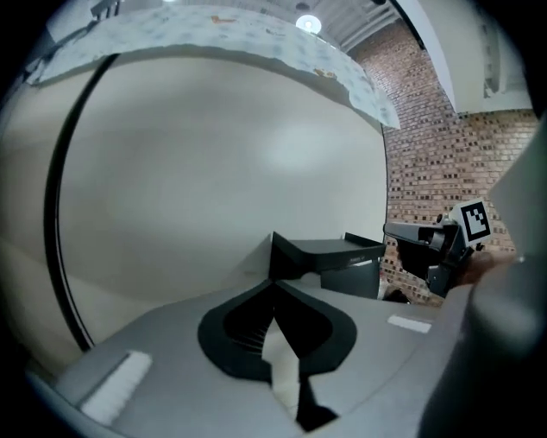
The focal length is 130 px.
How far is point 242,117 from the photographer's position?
0.182 meters

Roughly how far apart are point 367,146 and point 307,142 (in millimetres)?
227

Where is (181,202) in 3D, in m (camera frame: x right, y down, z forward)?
(-0.131, -0.023, 0.162)

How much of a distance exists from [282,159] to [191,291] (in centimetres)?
26.4

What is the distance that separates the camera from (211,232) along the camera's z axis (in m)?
0.180

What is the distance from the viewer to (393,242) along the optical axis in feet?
4.458

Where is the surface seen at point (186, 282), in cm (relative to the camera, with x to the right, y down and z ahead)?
(-13.4, 9.9, 16.8)

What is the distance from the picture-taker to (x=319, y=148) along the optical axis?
0.238m

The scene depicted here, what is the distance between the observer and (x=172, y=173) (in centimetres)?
15.5

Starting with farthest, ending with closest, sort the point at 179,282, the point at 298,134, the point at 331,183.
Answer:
the point at 331,183 > the point at 298,134 > the point at 179,282

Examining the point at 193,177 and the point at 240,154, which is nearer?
the point at 193,177

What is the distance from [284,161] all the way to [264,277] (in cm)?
20.4

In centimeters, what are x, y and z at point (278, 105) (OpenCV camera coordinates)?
(0.9, -21.6, 20.1)

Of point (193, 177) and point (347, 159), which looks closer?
point (193, 177)

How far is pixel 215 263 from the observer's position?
0.600 feet

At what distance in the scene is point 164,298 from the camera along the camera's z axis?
15.3 cm

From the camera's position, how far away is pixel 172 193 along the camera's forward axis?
0.156 meters

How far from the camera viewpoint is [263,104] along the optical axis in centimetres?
19.2

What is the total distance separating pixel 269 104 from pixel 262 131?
67mm

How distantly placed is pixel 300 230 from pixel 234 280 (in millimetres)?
142

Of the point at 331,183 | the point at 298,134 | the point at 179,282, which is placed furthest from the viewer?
the point at 331,183

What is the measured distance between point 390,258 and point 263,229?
6.590 ft

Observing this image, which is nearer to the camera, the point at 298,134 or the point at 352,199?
the point at 298,134
